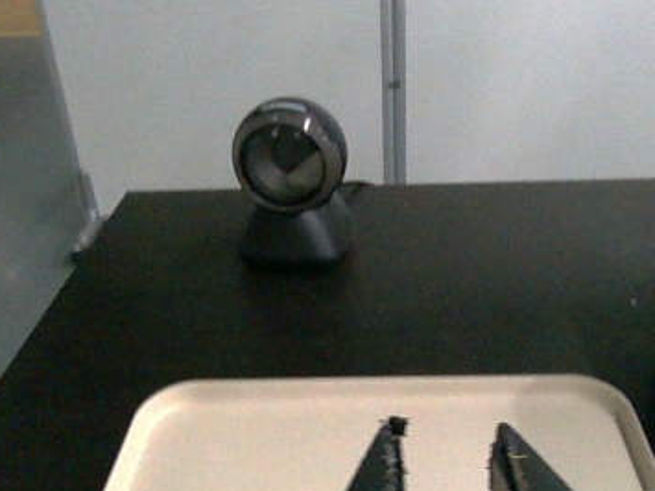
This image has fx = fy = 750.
Depth reading at the spot at <464, 427>? (in centimeters) -> 44.1 centimetres
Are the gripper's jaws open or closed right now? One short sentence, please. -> The gripper is open, with a gap between its two jaws.
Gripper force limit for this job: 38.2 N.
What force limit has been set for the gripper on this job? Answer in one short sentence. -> The gripper force limit is 38.2 N.
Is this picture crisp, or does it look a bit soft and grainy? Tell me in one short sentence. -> It looks a bit soft and grainy.
closest to cam between the spot at <59, 479> and the spot at <397, 285>? -> the spot at <59, 479>
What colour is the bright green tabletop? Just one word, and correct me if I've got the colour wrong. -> Black
i need the depth for the beige tray at <213, 451>
(in centimeters) -> 44.1 centimetres
